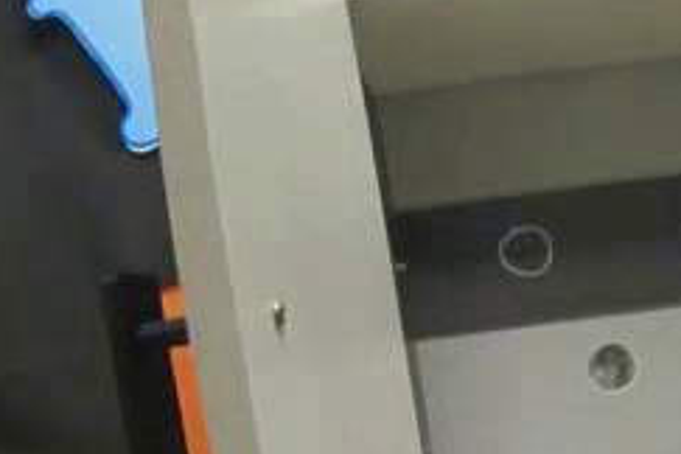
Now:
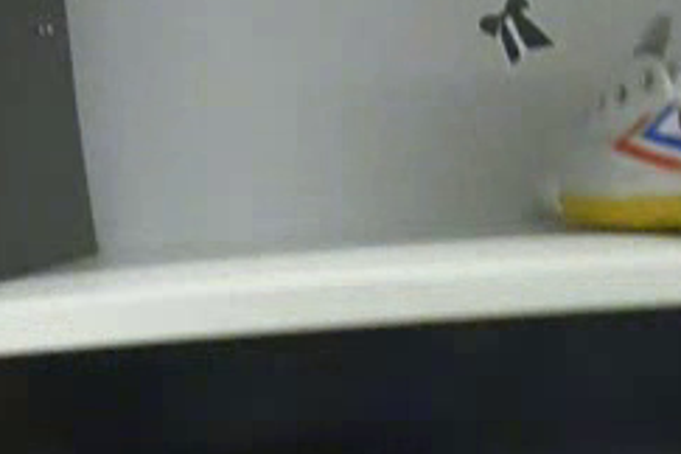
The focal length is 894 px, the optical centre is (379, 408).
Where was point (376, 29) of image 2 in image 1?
[640, 436]
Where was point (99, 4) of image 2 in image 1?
[449, 422]
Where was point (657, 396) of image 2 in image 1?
out of view
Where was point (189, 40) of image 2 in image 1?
[516, 440]
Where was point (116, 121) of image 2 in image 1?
out of view
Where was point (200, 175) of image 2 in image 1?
out of view
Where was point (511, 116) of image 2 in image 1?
out of view
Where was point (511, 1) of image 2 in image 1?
out of view
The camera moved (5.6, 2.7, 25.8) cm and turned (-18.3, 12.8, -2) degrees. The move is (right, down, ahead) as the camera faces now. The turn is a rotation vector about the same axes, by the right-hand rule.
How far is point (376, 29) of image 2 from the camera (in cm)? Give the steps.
Match in image 1: (640, 436)
Lens distortion: too large to triangulate
Estimated depth ~ 44.4 cm
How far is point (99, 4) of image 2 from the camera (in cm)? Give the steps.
Match in image 1: (449, 422)
Lens distortion: too large to triangulate
Estimated depth ~ 42.4 cm
